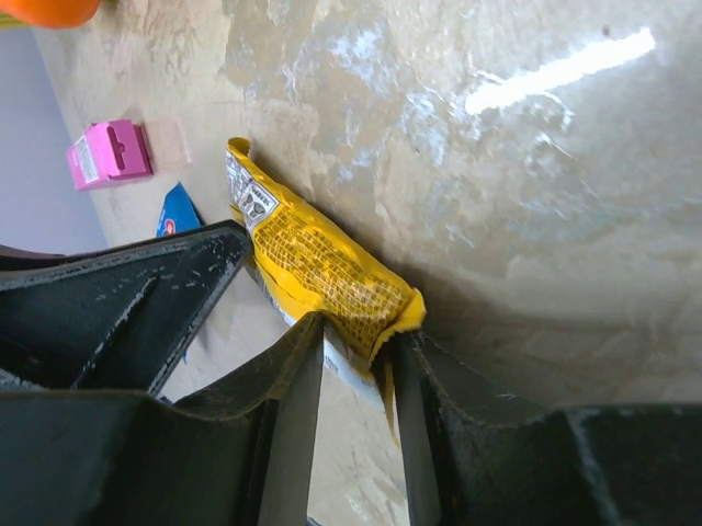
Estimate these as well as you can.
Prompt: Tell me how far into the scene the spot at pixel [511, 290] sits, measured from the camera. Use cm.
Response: 11.2

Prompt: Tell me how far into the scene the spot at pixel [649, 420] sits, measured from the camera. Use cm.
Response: 3.3

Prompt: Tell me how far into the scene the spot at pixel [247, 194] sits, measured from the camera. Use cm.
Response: 17.2

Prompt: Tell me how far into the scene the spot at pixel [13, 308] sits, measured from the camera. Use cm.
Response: 14.3

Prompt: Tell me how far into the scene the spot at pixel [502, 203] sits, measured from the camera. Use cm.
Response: 10.7

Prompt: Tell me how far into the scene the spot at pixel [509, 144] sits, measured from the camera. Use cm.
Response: 10.1

